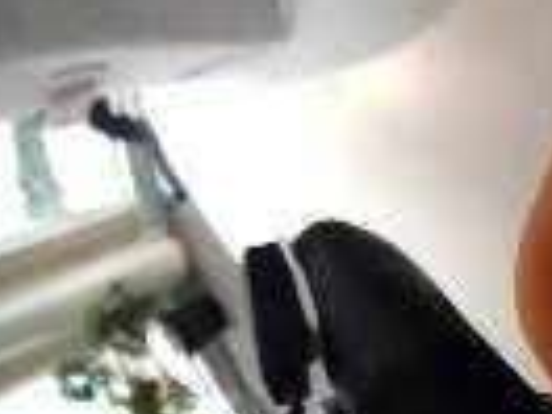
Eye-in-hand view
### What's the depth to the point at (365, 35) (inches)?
Roughly 4.9in

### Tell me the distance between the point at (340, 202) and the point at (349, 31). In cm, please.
Roughly 9.0cm

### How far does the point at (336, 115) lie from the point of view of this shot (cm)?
Roughly 15.4cm

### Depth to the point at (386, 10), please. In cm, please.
Roughly 11.2cm

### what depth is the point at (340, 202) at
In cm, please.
Roughly 17.6cm

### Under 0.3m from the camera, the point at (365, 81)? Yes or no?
Yes

